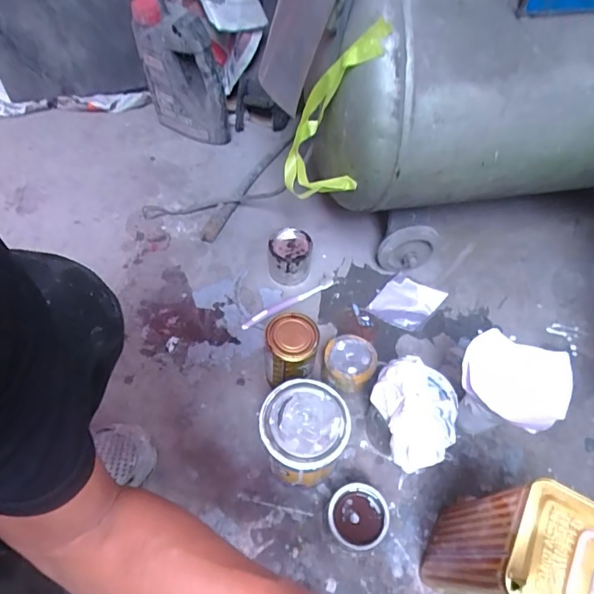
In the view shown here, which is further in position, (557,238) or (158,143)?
(158,143)

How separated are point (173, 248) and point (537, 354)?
630 mm

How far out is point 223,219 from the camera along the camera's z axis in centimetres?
86.0

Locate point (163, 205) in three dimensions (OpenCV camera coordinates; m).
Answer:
(-0.271, -0.186, 0.900)

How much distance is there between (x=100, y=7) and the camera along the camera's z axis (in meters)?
0.898

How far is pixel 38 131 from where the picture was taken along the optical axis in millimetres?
1013

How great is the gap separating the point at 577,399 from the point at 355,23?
0.635 meters

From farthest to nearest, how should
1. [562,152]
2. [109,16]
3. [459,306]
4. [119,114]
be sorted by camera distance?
[119,114]
[109,16]
[459,306]
[562,152]

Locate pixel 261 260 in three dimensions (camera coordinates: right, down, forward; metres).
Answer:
(-0.067, -0.068, 0.824)

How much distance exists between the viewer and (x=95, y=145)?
3.315ft

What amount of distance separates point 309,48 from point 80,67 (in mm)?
744

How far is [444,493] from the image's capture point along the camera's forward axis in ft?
2.002

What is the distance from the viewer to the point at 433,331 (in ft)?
2.514

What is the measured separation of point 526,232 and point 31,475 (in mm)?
906

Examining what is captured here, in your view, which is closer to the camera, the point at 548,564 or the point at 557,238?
the point at 548,564

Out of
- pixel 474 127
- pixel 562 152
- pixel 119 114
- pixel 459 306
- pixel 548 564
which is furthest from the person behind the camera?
pixel 119 114

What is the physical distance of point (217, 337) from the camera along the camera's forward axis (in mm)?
737

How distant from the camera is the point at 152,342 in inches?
28.75

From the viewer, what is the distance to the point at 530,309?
0.796 m

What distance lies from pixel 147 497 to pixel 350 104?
18.06 inches

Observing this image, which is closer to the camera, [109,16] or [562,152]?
[562,152]

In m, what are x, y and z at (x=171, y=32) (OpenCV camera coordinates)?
(-0.232, -0.490, 0.828)

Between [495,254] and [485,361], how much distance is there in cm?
37.3
